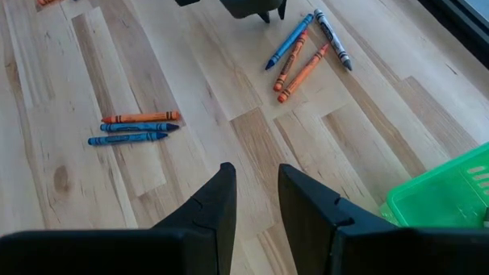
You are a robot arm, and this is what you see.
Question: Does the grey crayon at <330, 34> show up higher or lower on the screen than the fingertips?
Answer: Higher.

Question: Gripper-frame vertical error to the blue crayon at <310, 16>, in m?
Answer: Up by 0.074m.

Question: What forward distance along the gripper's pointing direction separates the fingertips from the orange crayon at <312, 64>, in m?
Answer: 0.210m.

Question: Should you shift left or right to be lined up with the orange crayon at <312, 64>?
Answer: Right.

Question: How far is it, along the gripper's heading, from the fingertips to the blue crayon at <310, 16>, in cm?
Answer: 25.4cm.

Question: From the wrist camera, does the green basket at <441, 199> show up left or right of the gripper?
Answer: Right.

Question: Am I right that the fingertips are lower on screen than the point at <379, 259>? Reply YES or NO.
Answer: NO.

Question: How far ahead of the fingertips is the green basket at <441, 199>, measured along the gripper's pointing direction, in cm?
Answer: 11.1cm.

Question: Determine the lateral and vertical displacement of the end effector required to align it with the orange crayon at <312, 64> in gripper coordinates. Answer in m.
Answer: Right by 0.077m, then up by 0.022m.

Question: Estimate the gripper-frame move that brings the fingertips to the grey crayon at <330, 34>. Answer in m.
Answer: Right by 0.101m, then up by 0.054m, then forward by 0.232m.

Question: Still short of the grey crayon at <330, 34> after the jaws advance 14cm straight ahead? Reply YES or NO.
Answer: YES.

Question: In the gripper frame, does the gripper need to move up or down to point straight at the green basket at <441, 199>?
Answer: Down.

